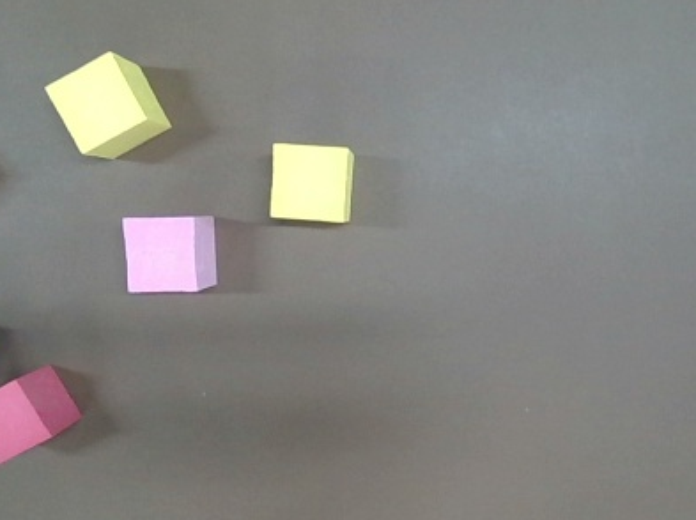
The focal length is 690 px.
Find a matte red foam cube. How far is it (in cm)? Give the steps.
Position in the image: (32, 409)
Edges: (6, 384), (38, 445)
Span in the image = sqrt((38 - 6)**2 + (445 - 384)**2) = 69 px
Real span ~ 5.9 cm
Distance from the camera = focal length * real span / span in the image = 690 * 5.9 / 69 = 59.0 cm
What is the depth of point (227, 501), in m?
0.669
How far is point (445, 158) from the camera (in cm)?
61.1
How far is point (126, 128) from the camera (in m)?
0.552
